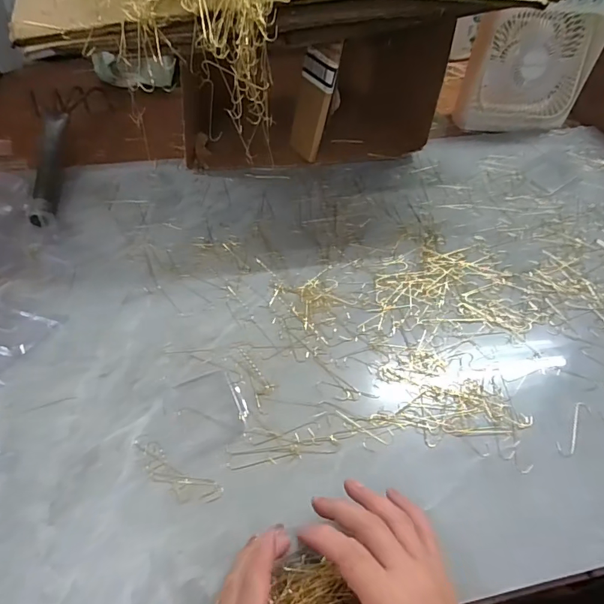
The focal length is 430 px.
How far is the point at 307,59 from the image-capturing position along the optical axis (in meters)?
0.599

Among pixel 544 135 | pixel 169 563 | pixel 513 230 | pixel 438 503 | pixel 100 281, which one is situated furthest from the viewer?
pixel 544 135

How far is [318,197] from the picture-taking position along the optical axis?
0.613 m

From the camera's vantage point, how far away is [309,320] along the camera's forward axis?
0.473 m

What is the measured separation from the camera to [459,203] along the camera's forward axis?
62.4 centimetres

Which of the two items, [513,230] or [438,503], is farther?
[513,230]

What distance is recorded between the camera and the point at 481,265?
1.774 feet

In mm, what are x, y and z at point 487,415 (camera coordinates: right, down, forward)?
(176, 109, 409)

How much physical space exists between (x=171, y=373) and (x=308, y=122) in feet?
1.355

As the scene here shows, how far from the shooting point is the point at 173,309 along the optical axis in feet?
1.574

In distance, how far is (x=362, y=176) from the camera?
64.8cm

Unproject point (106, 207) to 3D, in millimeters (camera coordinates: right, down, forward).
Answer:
(-258, -125, 580)

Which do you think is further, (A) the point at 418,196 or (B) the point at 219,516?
(A) the point at 418,196

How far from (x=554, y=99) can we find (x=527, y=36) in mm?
144

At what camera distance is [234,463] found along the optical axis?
1.224 ft

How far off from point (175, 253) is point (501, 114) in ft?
2.005

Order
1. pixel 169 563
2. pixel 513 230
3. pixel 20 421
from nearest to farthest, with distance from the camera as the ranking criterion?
pixel 169 563 < pixel 20 421 < pixel 513 230

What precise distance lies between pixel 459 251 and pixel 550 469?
275 millimetres

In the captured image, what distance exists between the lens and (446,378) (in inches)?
17.07

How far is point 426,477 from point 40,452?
1.093 feet

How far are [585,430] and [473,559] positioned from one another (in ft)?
0.553

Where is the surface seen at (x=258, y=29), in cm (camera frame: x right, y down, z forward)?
(-3.9, -24.2, 38.9)

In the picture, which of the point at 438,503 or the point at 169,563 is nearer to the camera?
the point at 169,563
